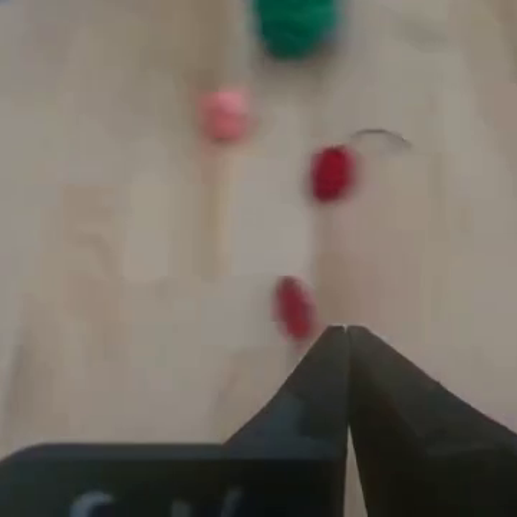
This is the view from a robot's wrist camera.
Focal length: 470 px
<question>To grasp the red cherry at x=333, y=160, what opening width is needed?</question>
<answer>0.021 meters.</answer>
<question>Depth to the red cherry at x=333, y=160, please.
[A] 0.236 meters
[B] 0.500 meters</question>
<answer>A</answer>
